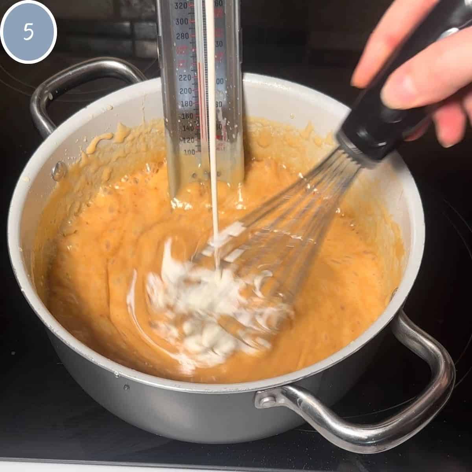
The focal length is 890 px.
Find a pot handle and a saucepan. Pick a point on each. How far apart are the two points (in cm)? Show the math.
Pot handle: pixel (388, 426), depth ≈ 45.5 cm
Saucepan: pixel (242, 398), depth ≈ 46.8 cm
Gap in the image plane ≈ 7.5 cm
Depth gap = 46.8 - 45.5 = 1.3 cm
Total distance = sqrt(gap in the image plane^2 + depth gap^2) = sqrt(7.5^2 + 1.3^2) = 7.6 cm
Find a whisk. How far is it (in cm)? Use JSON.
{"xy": [286, 230], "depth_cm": 61.2}
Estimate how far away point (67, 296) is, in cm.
59.8
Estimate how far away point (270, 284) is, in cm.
58.7
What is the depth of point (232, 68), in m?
0.592
